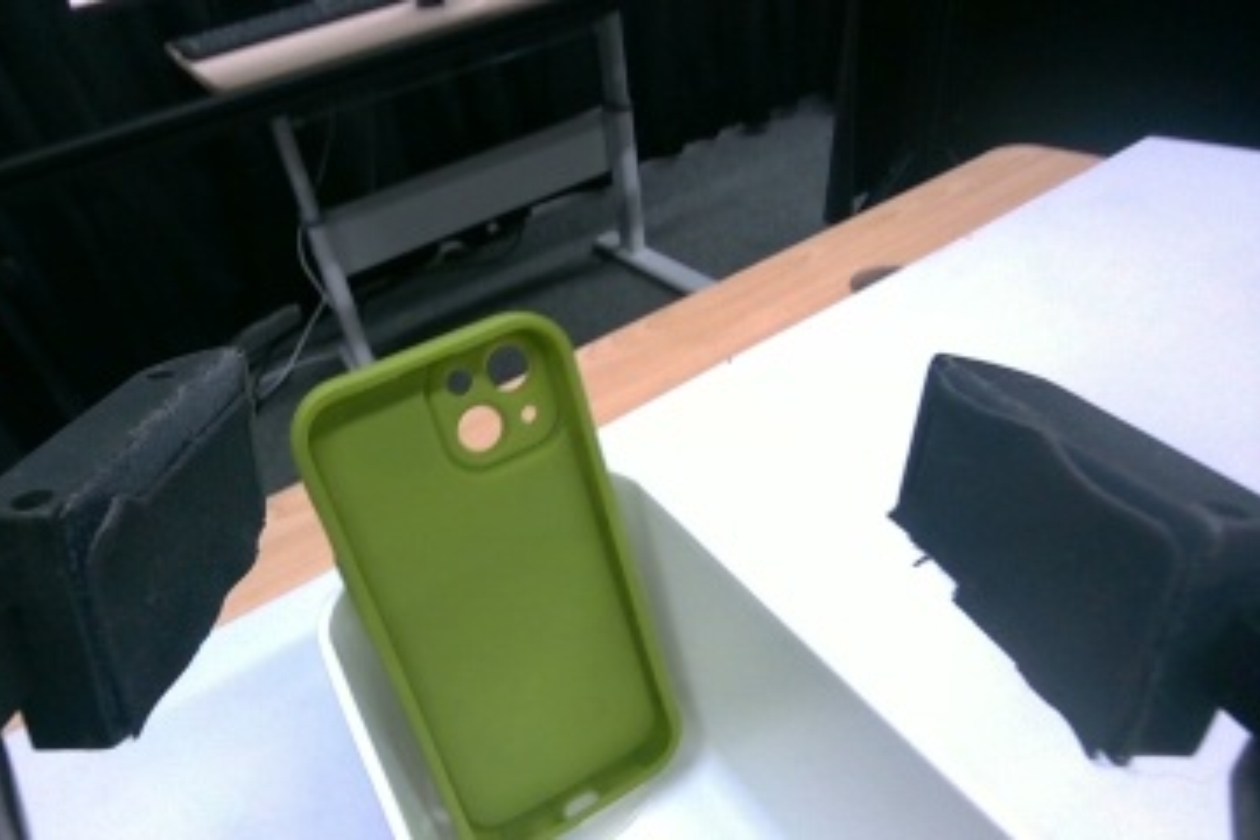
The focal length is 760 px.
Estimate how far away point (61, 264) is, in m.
1.715
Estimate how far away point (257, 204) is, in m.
1.883
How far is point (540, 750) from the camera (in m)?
0.226
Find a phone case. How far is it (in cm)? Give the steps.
Position in the image: (442, 439)
Edges: (371, 634), (622, 536)
Apparent span = √((622 - 371)² + (634 - 536)²) = 269 px
Actual span ≈ 7.3 cm
Distance from the camera = focal length × actual span / apparent span = 760 × 7.3 / 269 = 20.6 cm
